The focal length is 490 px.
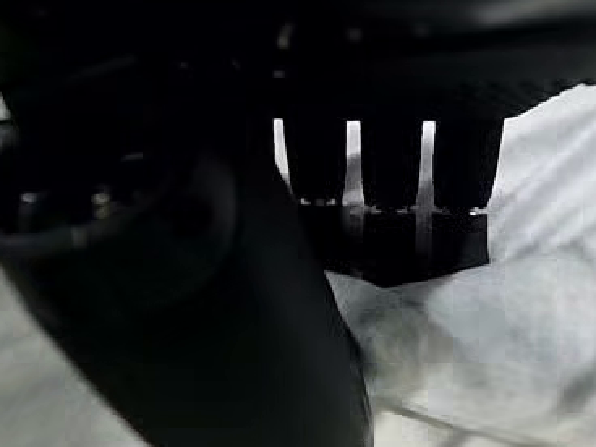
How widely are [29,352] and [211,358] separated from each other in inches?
5.15

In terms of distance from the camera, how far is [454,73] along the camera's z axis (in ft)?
0.228

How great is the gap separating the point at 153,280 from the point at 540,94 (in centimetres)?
6.5

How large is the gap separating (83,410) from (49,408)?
0.034 ft

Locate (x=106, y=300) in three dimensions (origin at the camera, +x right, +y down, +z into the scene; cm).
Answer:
(-2.5, 1.0, 6.8)

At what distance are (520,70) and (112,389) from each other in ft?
0.262

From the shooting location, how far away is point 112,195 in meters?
0.066

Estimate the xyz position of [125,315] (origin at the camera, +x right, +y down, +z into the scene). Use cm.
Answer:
(-2.4, 1.3, 7.0)

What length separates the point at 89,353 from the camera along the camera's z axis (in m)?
0.075

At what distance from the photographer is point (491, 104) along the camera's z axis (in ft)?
0.259

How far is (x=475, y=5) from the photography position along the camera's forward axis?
0.198ft

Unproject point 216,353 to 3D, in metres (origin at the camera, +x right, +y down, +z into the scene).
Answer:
(-0.012, 0.020, 0.075)

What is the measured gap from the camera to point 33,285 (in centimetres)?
6.8

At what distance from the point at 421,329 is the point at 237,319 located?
0.067 metres

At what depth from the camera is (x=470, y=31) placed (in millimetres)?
63

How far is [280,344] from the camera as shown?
3.09 inches

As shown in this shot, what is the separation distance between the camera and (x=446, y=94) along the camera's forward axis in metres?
0.075
